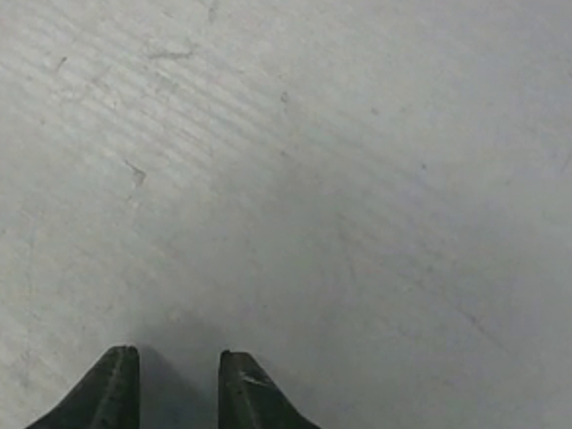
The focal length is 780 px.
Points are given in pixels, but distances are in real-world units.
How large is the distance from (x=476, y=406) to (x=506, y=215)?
37mm

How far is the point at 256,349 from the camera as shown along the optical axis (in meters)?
0.15

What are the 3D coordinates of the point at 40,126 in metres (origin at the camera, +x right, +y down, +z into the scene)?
(-0.048, -0.017, 0.148)

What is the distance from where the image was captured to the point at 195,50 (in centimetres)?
15.0

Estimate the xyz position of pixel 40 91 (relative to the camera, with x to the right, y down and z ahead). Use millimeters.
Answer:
(-48, -24, 148)

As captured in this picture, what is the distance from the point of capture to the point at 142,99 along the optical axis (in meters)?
0.15

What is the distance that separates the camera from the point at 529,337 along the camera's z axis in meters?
0.15

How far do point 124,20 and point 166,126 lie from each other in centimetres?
2.2

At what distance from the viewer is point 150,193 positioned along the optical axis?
149 millimetres

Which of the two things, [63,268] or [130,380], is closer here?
[130,380]

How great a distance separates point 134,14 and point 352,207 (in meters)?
0.06

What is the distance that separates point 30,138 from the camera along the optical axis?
148 mm

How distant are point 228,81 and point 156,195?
2.6 cm

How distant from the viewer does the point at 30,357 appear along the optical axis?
14.7cm

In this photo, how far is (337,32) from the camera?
0.15 m

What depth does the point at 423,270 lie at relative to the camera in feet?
0.50

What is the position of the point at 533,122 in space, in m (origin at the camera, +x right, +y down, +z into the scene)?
(0.046, -0.017, 0.153)

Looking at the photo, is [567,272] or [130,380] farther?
[567,272]

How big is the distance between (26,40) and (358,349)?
8.8 cm

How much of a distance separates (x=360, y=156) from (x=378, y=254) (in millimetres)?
19
